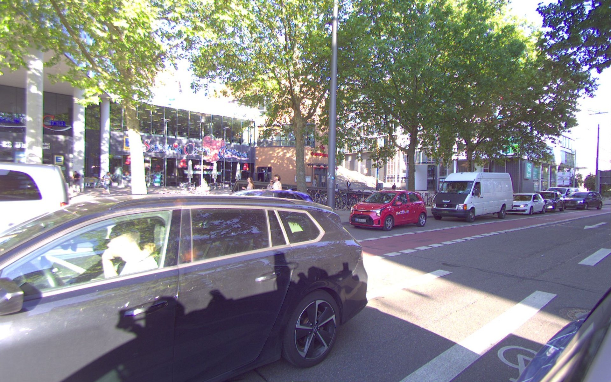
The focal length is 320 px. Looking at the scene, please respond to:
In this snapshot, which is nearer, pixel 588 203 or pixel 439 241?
pixel 439 241

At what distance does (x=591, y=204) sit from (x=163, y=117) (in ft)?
147

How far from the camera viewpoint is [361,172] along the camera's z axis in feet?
260

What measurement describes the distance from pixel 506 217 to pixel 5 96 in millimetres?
47765

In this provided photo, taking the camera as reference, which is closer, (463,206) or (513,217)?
(463,206)

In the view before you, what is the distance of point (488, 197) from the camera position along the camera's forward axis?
1637 centimetres

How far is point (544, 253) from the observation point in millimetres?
7460

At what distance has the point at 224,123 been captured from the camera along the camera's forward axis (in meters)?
50.6

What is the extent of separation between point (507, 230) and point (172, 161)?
36752mm

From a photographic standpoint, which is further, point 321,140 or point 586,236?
point 321,140

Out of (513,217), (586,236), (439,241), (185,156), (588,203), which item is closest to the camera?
(439,241)

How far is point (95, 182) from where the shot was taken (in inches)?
1259

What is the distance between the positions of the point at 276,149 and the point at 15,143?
27.8 metres

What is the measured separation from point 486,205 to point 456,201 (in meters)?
2.12

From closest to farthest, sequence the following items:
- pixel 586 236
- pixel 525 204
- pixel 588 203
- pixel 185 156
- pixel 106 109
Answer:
pixel 586 236 < pixel 525 204 < pixel 588 203 < pixel 106 109 < pixel 185 156

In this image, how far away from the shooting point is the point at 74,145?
1057 inches

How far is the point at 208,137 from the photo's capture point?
4226 cm

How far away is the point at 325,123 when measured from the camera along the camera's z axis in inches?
724

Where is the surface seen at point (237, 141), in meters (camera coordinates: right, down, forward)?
(-9.15, -6.27, 45.07)

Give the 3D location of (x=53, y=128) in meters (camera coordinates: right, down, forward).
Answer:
(-25.32, -5.76, 32.32)

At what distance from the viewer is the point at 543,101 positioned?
2736 centimetres

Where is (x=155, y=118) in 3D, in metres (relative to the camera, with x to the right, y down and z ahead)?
(-21.76, -9.88, 46.97)

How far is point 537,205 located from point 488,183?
7822mm
